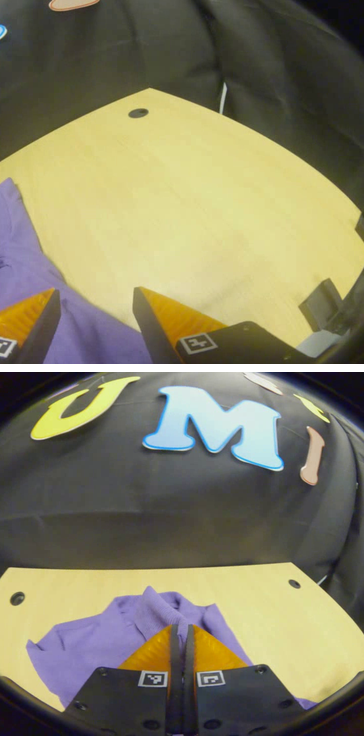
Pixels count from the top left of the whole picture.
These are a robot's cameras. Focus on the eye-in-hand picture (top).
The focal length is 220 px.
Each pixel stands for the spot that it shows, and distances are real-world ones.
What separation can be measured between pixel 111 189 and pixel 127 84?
0.455 metres

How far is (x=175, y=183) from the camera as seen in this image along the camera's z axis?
34.5 cm

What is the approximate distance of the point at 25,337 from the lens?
0.165ft

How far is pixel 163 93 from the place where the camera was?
61.7 cm

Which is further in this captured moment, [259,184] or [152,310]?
[259,184]

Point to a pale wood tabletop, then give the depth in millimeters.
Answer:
(201, 206), 310 millimeters

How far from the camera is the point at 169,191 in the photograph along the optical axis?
33.3 cm

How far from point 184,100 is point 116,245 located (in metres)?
0.483

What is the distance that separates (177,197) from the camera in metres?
0.325

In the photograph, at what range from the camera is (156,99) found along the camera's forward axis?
0.589m

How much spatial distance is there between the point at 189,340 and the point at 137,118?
20.83 inches

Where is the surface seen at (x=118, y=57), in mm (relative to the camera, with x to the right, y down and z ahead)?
(-142, -429, 520)

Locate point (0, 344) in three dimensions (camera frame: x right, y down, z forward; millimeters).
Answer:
(-60, 73, 35)

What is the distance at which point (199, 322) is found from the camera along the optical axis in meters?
0.092

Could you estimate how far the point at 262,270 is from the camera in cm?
23.7

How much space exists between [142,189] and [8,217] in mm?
251

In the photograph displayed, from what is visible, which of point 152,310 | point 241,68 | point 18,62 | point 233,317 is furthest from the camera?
point 241,68

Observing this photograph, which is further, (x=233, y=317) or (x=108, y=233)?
(x=108, y=233)
